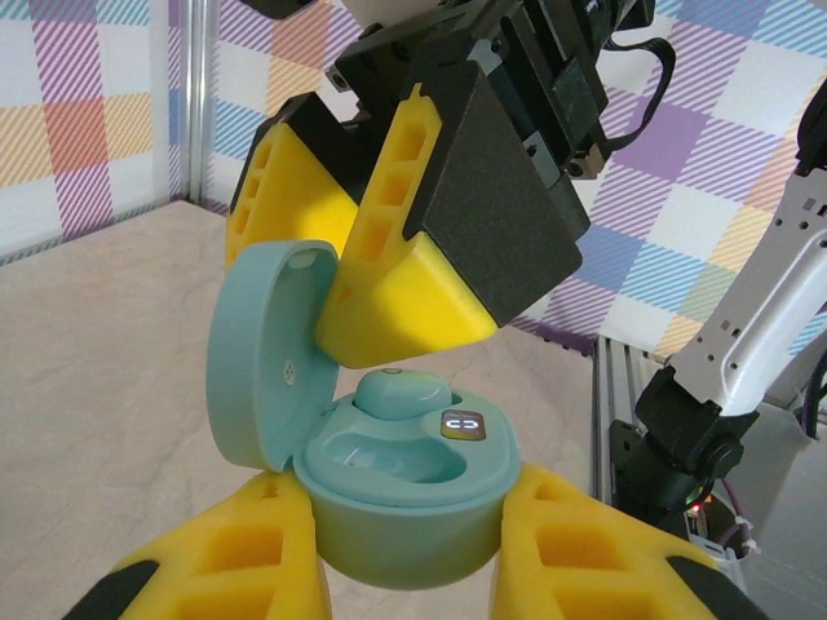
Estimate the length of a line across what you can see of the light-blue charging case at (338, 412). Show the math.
Physical span ≈ 5.7 cm
Edge pixels: (219, 298), (489, 557)
Span in the image = √((489 - 219)² + (557 - 298)²) = 374 px
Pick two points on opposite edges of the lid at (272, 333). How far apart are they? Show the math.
Physical span ≈ 3.6 cm
Edge pixels: (272, 243), (272, 469)
Span in the image = 469 - 243 = 226 px
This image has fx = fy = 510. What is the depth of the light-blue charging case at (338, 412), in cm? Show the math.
Depth = focal length × physical span / span in the image = 510 × 5.7 / 374 = 7.8 cm
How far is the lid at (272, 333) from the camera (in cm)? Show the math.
Depth = focal length × physical span / span in the image = 510 × 3.6 / 226 = 8.1 cm
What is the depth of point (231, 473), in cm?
43.0
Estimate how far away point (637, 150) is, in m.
0.674
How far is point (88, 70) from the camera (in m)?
0.641
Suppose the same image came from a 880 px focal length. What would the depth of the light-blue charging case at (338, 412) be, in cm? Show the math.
Depth = focal length × physical span / span in the image = 880 × 5.7 / 374 = 13.4 cm
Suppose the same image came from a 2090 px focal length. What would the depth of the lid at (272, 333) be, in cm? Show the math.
Depth = focal length × physical span / span in the image = 2090 × 3.6 / 226 = 33.3 cm
